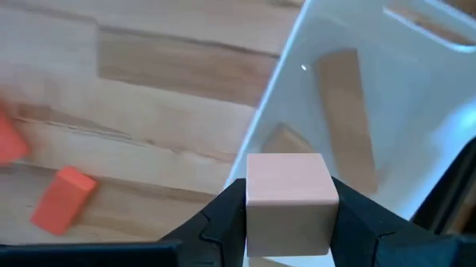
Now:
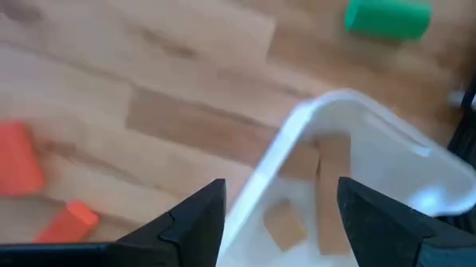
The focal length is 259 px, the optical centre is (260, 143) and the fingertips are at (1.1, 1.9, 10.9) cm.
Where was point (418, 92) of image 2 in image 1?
out of view
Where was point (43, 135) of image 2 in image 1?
[12, 100]
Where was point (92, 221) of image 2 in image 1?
[89, 187]
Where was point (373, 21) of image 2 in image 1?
out of view
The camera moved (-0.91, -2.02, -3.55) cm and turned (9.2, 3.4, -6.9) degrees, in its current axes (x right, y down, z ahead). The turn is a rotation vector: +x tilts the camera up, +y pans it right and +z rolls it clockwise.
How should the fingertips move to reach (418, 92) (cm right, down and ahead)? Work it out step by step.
In image 1: out of view, so can't triangulate
Depth ≈ 24.7 cm
Right of the camera ≈ 15.3 cm
Down from the camera ≈ -5.0 cm
Offset = (right, down, depth) - fingertips = (15.3, -5.0, 24.7) - (1.1, 1.9, 10.9) = (14.2, -6.9, 13.8) cm
Between the fingers? no
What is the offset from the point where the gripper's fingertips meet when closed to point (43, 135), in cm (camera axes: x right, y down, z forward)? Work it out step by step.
In image 1: (12, 100)
Lens distortion: small
With the camera's turn undone = (12, 100) rotated by (-9.2, -3.4, 6.9) degrees = (-8, 109)
Parallax in x = -8 - 43 = -51 px
Pixels from centre = -8 - 260 = -268 px
Depth = (focal length · move right - pixels from centre · move ahead) / parallax = (259 · (-0.91) - (-268) · (-3.55)) / (-51) = (-235.69 - 951.4) / (-51) = -1187.09 / (-51) = 23.3 cm
Right of the camera ≈ -19.8 cm
Down from the camera ≈ -0.7 cm
Offset = (right, down, depth) - fingertips = (-19.8, -0.7, 23.3) - (1.1, 1.9, 10.9) = (-20.9, -2.6, 12.4) cm
Between the fingers? no
